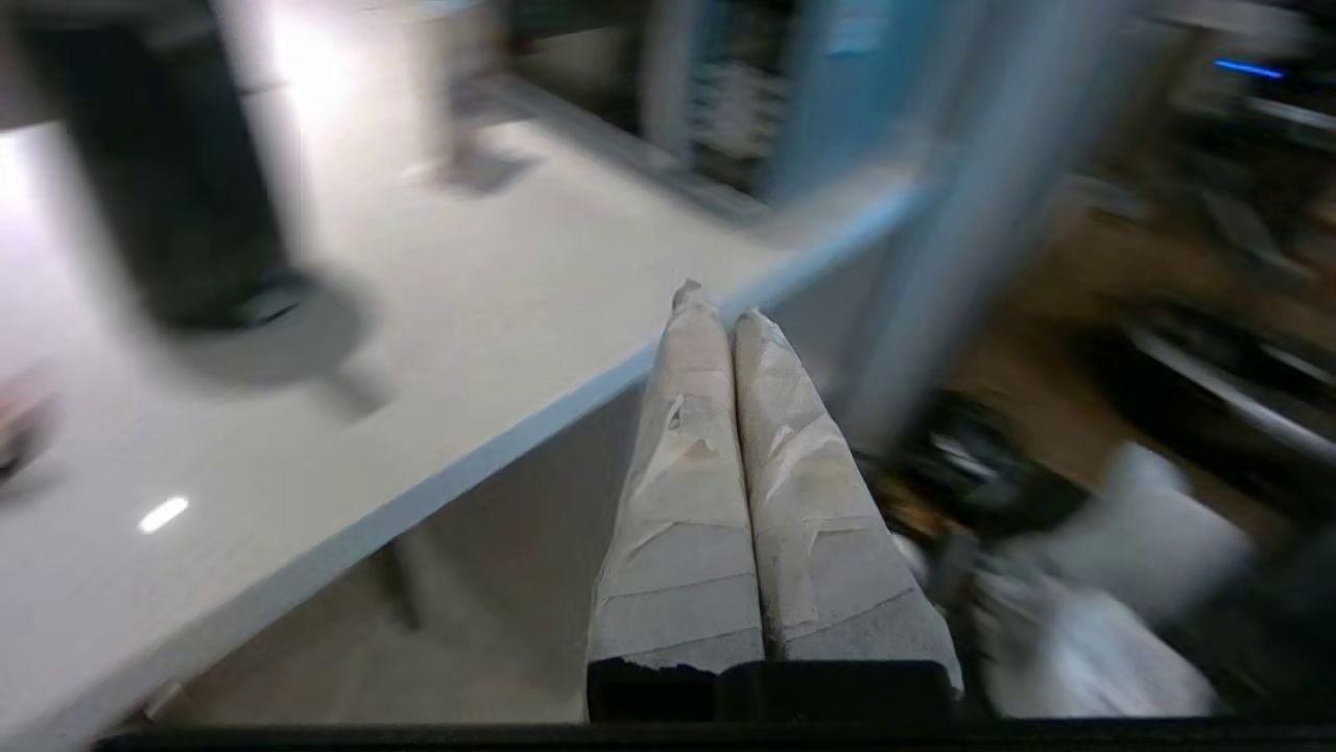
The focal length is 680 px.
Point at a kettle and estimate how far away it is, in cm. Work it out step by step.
Location: (172, 168)
Edge pixels: (89, 177), (248, 127)
Size in the image = sqrt((248 - 89)**2 + (177 - 127)**2) = 167 px
Physical size ~ 10.2 cm
Depth = focal length * physical size / size in the image = 680 * 10.2 / 167 = 41.5 cm
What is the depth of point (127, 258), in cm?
45.6
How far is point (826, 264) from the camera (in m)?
0.74
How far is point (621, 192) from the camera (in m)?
0.72
